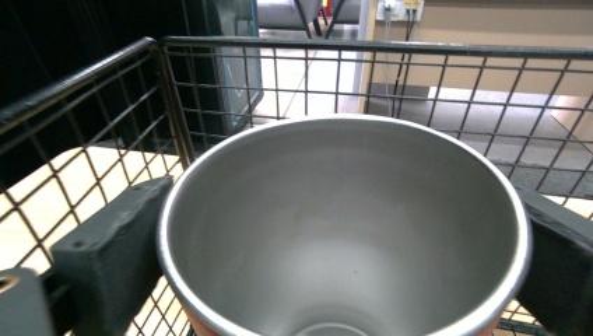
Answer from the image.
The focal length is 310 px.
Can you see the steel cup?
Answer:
yes
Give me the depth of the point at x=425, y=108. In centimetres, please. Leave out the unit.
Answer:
188.3
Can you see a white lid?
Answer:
no
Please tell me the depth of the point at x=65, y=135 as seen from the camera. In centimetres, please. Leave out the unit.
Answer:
108.0
